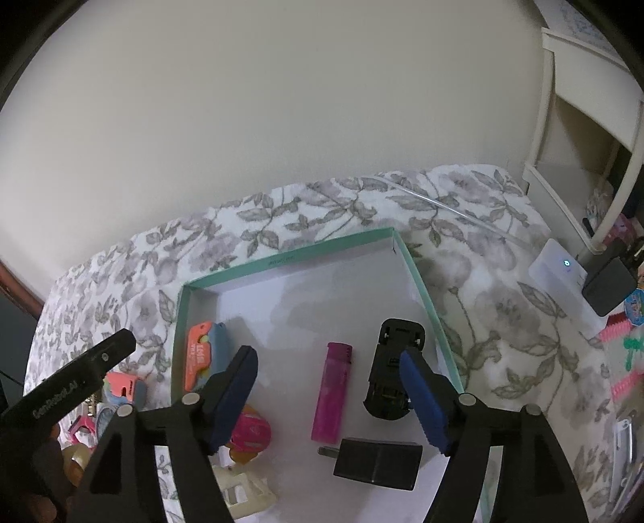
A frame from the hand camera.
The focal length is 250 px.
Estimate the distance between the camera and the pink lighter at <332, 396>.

173 millimetres

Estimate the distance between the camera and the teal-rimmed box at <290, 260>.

243 millimetres

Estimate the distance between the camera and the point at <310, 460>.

156 millimetres

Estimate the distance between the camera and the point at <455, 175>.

305 millimetres

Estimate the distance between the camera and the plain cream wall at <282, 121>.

285 millimetres

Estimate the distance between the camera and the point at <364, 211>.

290 millimetres

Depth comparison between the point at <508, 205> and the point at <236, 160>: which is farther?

the point at <236, 160>

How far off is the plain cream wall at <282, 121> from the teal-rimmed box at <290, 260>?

207 millimetres

